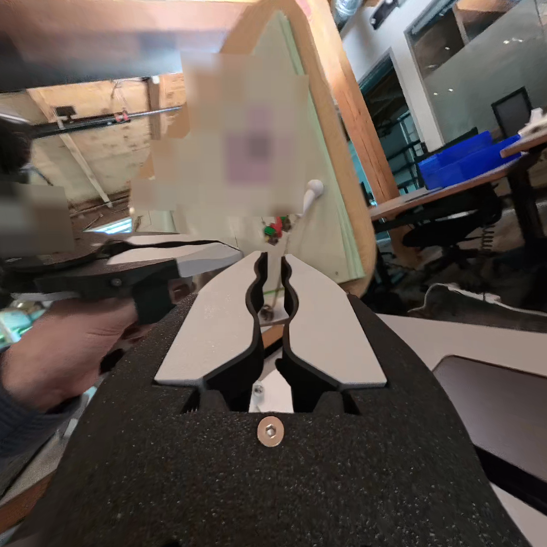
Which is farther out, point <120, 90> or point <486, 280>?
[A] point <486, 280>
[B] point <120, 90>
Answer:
[B] point <120, 90>
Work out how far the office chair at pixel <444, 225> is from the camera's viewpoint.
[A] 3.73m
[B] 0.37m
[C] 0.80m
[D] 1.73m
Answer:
[D] 1.73m
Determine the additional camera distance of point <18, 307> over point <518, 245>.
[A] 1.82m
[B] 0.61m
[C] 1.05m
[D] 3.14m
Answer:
[A] 1.82m
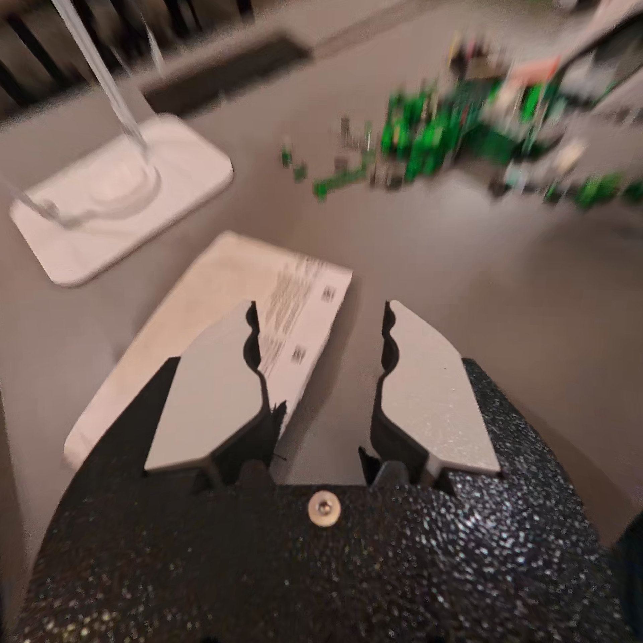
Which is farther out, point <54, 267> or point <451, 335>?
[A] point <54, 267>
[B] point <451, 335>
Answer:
[A] point <54, 267>
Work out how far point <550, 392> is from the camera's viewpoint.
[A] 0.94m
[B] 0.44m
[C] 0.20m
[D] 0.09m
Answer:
[C] 0.20m
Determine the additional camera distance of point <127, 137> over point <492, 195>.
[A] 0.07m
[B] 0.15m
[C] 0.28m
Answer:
[A] 0.07m
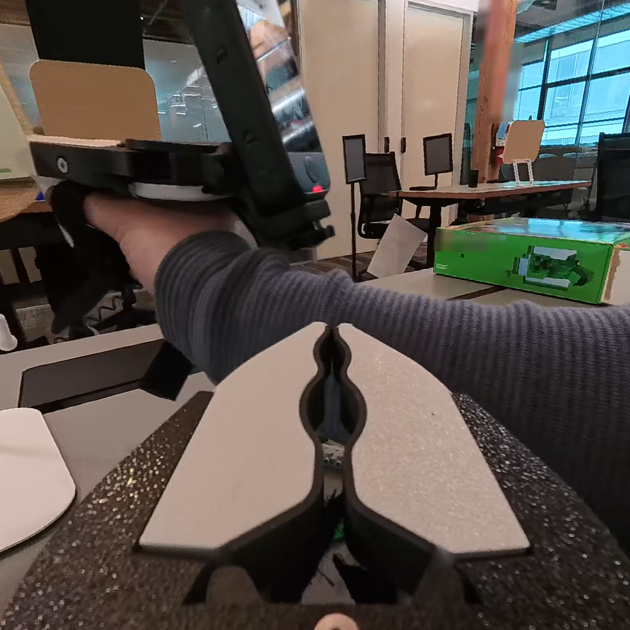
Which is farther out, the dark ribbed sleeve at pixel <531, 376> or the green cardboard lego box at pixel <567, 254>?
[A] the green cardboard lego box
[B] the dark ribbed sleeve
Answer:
[A] the green cardboard lego box
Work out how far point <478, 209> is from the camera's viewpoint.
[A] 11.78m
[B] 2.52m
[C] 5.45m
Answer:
[B] 2.52m
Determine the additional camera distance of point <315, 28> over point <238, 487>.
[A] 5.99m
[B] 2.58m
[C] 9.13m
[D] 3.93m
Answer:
[D] 3.93m
